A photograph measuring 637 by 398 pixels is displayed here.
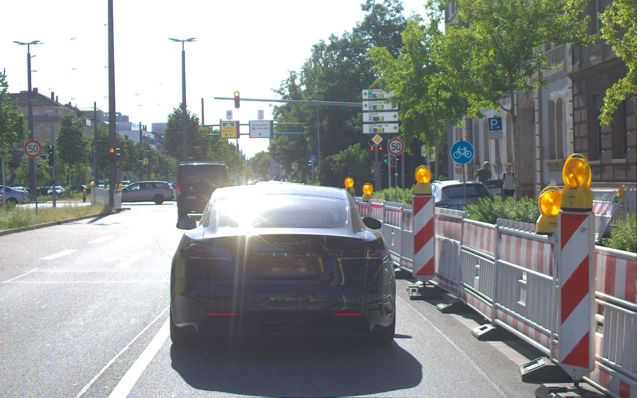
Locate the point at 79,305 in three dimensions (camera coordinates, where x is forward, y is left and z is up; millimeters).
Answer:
(13234, 2759, -1285)

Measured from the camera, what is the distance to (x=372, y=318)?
29.5 ft

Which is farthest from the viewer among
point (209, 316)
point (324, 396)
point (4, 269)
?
point (4, 269)

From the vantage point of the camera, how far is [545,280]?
9203 millimetres

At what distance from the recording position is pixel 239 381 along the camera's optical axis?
8534 millimetres

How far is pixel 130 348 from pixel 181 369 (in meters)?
1.14

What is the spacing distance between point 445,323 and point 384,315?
2.97 meters

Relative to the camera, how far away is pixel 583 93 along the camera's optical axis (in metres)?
34.9

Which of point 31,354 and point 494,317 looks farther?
point 494,317

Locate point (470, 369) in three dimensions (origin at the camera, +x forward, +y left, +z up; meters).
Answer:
(9.01, -1.23, -1.38)

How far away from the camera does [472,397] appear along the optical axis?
7849mm

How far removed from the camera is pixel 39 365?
9.09 meters

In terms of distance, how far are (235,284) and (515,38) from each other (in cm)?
1882

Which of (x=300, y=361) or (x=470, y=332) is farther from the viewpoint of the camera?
(x=470, y=332)

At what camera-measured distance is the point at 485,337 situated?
34.7ft

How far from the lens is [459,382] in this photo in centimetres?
841

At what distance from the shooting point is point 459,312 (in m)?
12.7

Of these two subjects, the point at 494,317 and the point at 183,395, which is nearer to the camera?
the point at 183,395

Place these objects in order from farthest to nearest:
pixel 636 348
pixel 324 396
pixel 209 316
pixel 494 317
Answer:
1. pixel 494 317
2. pixel 209 316
3. pixel 324 396
4. pixel 636 348

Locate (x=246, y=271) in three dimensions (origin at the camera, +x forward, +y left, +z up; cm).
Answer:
(891, 55, -60)

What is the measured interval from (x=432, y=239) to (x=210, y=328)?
6.03m

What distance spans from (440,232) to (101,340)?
5390 mm

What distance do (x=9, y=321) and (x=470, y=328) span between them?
4745 mm
